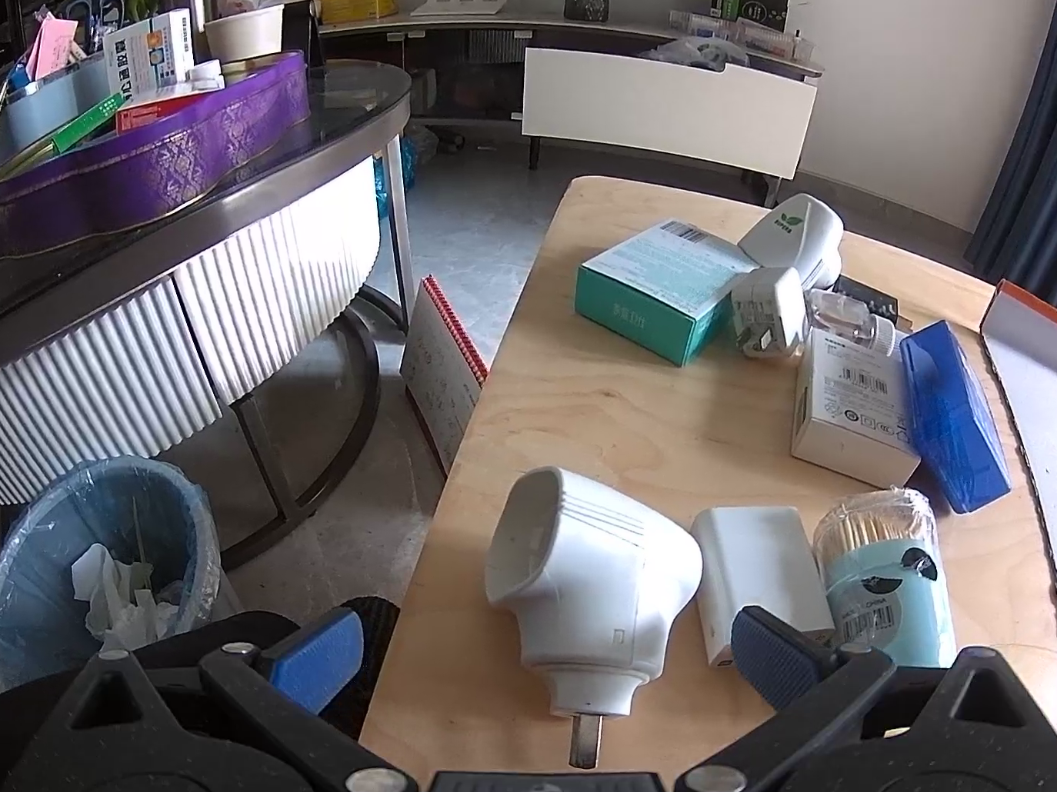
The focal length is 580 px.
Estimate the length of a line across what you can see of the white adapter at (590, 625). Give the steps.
Real size ~ 5.2 cm
Edges: (485, 581), (664, 657)
Apparent size = sqrt((664 - 485)**2 + (657 - 581)**2) = 194 px
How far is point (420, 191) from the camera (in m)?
1.22
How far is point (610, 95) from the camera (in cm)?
94.7
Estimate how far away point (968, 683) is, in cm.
7.2
